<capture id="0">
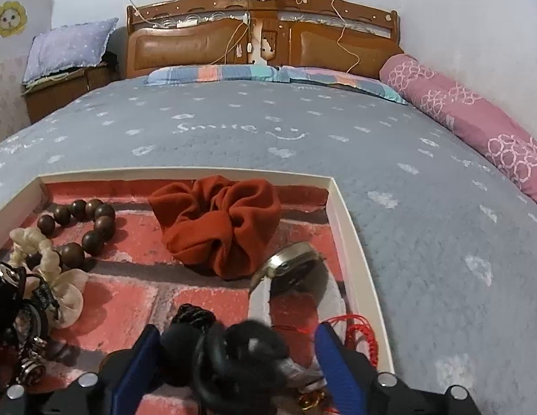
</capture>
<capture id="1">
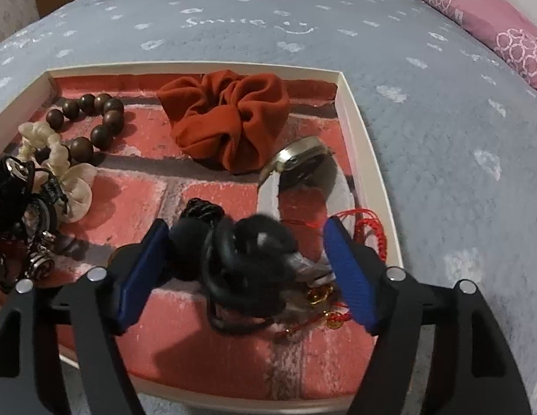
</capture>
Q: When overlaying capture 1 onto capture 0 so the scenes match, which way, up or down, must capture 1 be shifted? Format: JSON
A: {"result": "down"}
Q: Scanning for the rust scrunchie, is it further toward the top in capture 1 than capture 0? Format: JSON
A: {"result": "yes"}
